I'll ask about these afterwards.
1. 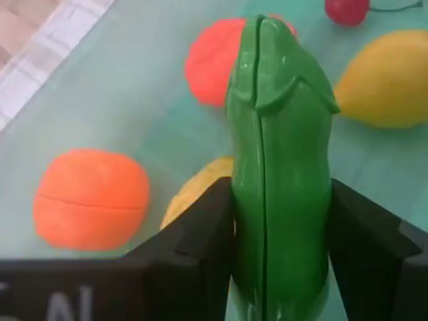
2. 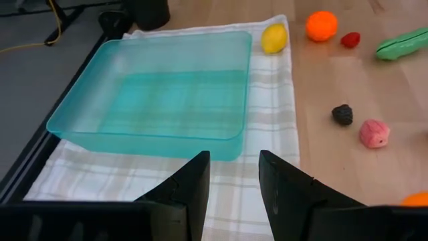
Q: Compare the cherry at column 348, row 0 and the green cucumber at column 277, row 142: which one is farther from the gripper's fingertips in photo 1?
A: the cherry
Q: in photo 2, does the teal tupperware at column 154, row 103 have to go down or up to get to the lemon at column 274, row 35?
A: up
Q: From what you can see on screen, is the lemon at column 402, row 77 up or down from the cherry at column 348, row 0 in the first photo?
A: down
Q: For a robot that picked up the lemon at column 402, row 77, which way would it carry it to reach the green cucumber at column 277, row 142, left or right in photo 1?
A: left
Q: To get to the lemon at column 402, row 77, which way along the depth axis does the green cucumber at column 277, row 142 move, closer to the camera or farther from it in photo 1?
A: farther
